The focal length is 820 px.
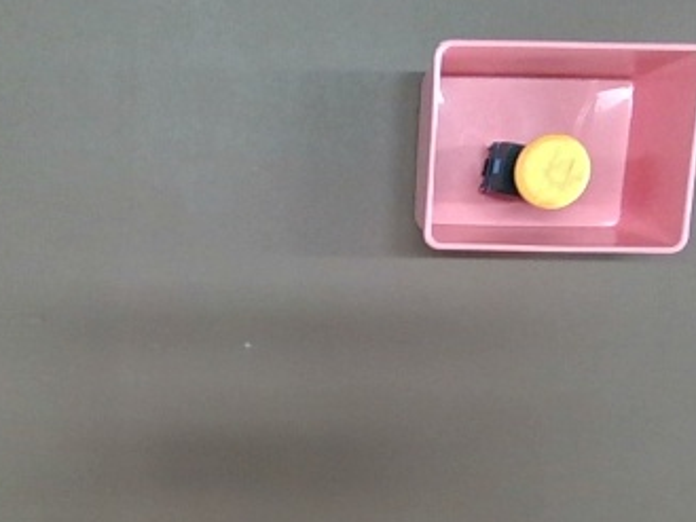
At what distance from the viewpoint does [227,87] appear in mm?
509

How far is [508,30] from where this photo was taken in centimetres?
52.5

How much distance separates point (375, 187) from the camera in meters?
0.526

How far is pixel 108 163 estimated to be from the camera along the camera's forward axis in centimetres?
50.5

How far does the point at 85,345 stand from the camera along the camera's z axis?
515 mm

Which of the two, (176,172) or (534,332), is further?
(534,332)

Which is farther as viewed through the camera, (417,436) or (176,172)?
(417,436)

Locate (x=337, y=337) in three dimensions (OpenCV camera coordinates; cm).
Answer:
(-0.8, 5.0, 53.3)

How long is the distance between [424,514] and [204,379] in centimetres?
17.6

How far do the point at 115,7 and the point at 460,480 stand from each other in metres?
0.374

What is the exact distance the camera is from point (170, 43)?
503mm

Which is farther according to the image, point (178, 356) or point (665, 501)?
point (665, 501)

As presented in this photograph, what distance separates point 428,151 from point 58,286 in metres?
0.244

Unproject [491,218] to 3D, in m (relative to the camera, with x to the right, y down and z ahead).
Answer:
(0.088, -0.025, 0.535)

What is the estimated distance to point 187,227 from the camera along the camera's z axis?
1.689 ft

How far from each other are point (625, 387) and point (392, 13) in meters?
0.282

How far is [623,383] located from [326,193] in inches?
9.13

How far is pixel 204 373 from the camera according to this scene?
52.5 cm

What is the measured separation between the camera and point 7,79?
494mm

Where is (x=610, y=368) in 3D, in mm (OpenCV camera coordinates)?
(170, 72, 555)

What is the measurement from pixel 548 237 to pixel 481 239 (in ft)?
0.162
